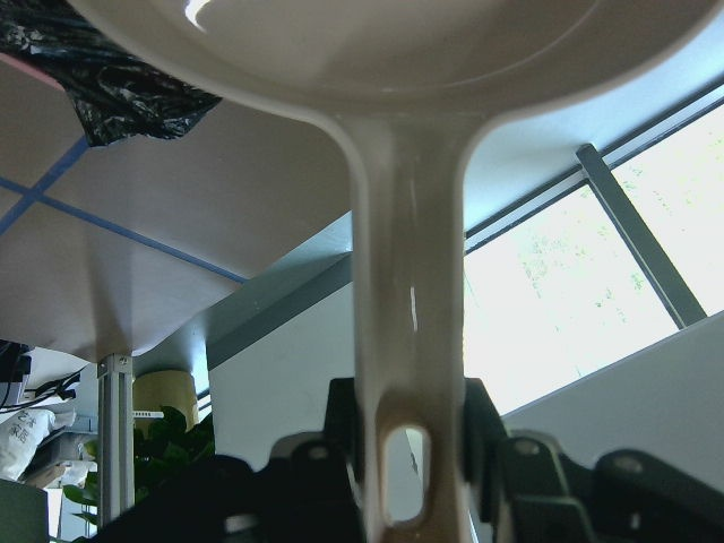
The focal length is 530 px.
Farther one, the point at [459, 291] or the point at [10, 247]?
The point at [10, 247]
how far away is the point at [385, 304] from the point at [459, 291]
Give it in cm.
Around 2.1 centimetres
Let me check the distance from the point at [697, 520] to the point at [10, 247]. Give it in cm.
Around 55.3 centimetres
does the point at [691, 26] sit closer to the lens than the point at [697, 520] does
No
